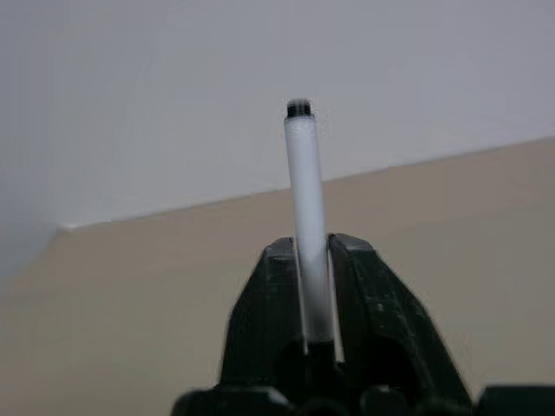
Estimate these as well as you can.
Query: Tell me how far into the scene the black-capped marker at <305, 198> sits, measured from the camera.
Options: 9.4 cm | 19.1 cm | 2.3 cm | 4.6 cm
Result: 9.4 cm
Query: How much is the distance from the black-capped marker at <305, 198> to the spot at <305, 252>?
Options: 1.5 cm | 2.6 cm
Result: 1.5 cm
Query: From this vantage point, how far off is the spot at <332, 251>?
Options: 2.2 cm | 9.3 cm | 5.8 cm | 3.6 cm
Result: 9.3 cm
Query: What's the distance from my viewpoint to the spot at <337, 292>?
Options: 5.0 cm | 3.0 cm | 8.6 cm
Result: 8.6 cm
